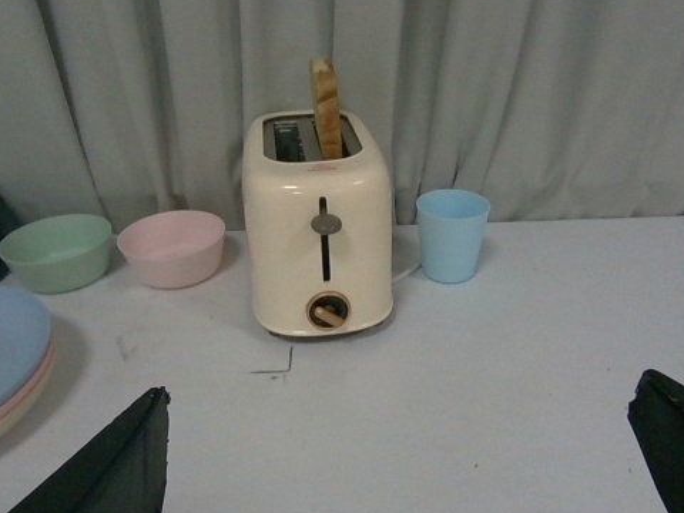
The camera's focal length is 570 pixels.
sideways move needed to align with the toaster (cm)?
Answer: Something like 1.8 cm to the left.
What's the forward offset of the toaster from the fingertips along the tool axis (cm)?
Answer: Still 33.4 cm.
